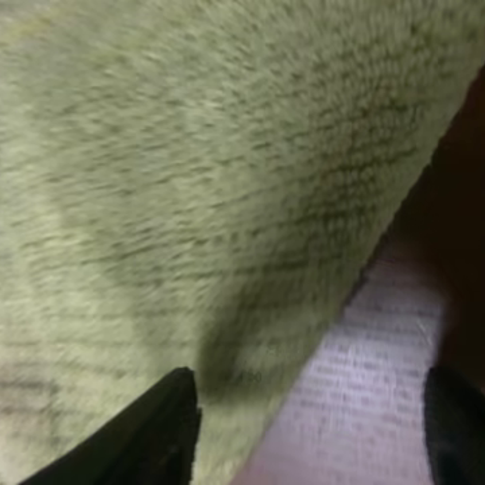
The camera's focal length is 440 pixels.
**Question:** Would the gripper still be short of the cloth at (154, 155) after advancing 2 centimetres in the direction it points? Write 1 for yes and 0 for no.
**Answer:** 1

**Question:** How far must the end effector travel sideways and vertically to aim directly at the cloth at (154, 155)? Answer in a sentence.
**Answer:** Depth aside, aligning with the cloth at (154, 155) needs a move of 3.8 centimetres left and 4.5 centimetres up.

